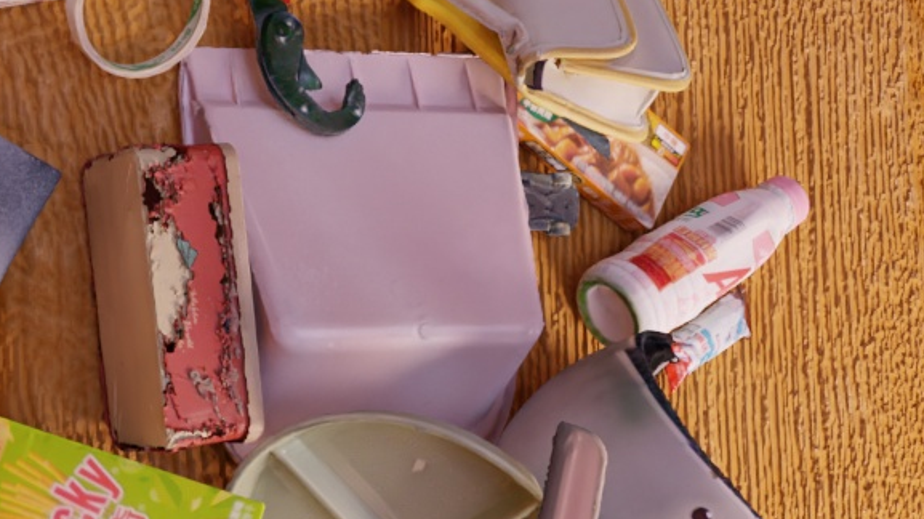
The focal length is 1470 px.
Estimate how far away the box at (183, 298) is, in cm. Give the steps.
Edges: (154, 146), (187, 448)
Actual size ≈ 16.9 cm
Apparent size = √((187 − 154)² + (448 − 146)²) = 304 px
Depth = focal length × actual size / apparent size = 1470 × 16.9 / 304 = 81.7 cm
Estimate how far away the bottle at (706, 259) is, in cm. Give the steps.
Edges: (586, 325), (806, 193)
Actual size ≈ 18.0 cm
Apparent size = √((806 − 586)² + (325 − 193)²) = 257 px
Depth = focal length × actual size / apparent size = 1470 × 18.0 / 257 = 103.0 cm
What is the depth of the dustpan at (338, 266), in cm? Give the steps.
Edges: (359, 51), (359, 411)
Actual size ≈ 22.2 cm
Apparent size = 411 − 51 = 360 px
Depth = focal length × actual size / apparent size = 1470 × 22.2 / 360 = 90.7 cm
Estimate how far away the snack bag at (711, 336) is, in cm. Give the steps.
Edges: (662, 370), (746, 307)
Actual size ≈ 7.5 cm
Apparent size = √((746 − 662)² + (370 − 307)²) = 105 px
Depth = focal length × actual size / apparent size = 1470 × 7.5 / 105 = 105.0 cm
